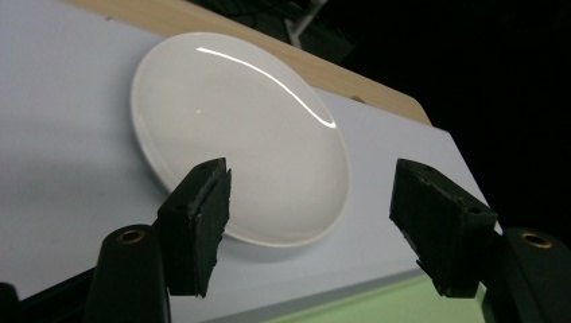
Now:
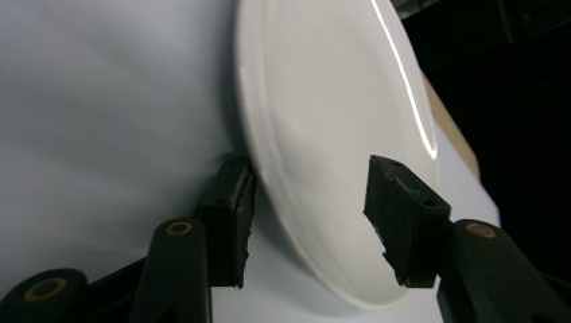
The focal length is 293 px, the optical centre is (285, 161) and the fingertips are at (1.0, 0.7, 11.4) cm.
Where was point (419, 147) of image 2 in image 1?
[317, 125]
